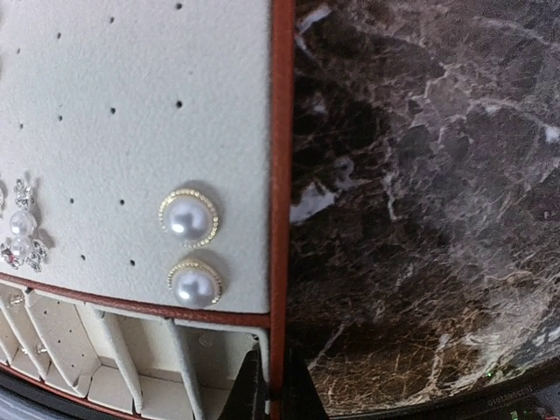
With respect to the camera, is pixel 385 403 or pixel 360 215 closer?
pixel 360 215

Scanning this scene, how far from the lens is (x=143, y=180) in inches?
2.04

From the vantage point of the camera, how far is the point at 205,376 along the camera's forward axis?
9.6 cm

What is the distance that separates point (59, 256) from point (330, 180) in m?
0.076

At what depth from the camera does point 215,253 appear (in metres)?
0.056

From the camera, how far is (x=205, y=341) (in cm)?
9.3

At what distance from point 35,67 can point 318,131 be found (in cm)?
7.4

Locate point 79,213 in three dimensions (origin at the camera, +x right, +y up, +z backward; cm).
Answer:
(-4.1, -0.1, -5.5)

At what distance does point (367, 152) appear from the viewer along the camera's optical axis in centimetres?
8.2

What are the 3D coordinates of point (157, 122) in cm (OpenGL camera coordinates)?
(-2.0, 1.5, -4.8)

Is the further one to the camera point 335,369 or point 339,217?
point 335,369

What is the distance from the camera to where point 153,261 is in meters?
0.058

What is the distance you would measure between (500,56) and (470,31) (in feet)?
0.044

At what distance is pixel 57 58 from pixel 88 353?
104mm

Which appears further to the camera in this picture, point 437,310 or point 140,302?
point 437,310

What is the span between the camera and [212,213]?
0.053m

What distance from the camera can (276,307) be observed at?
61mm
